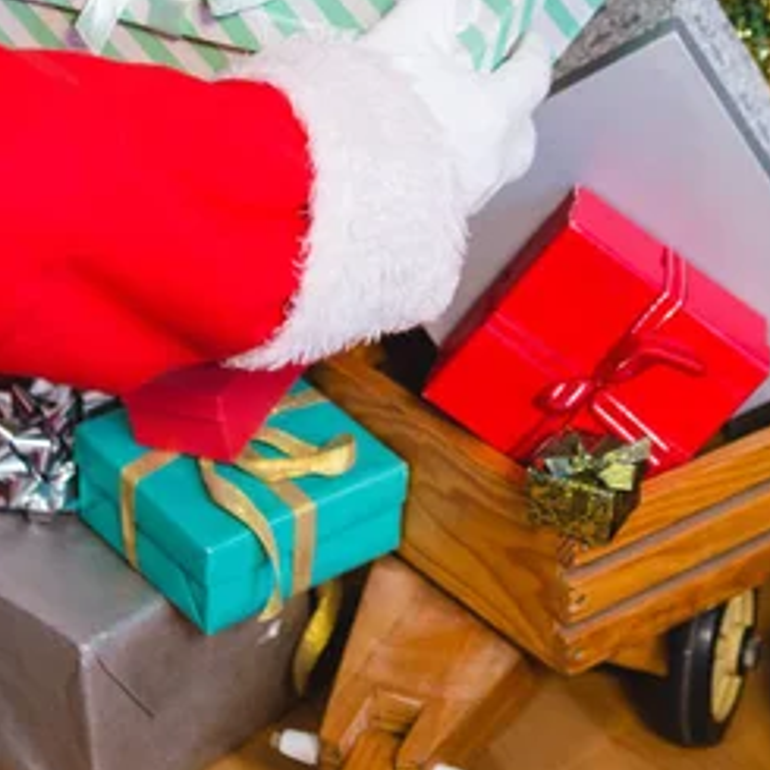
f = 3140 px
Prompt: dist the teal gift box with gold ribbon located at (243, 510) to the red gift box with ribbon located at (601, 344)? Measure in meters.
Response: Around 0.22 m.

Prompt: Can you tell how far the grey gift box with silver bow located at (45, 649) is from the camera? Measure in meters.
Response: Close to 1.67 m.

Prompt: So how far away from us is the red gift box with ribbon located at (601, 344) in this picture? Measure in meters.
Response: Looks like 1.72 m.

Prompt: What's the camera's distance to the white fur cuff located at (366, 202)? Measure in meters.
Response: About 1.46 m from the camera.

